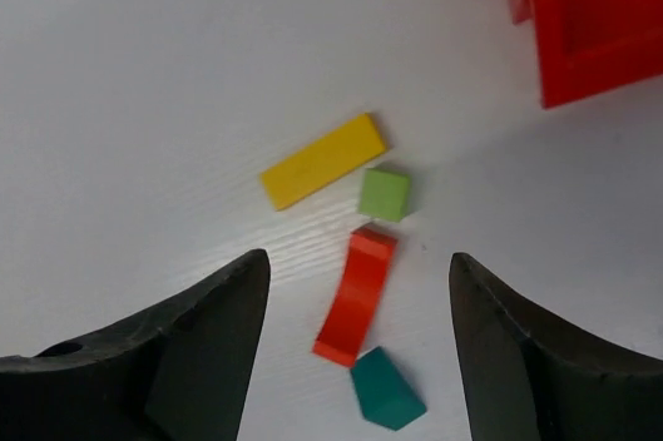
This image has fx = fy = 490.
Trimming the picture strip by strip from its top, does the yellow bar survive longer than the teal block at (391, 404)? No.
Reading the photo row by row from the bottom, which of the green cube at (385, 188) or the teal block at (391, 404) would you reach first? The teal block.
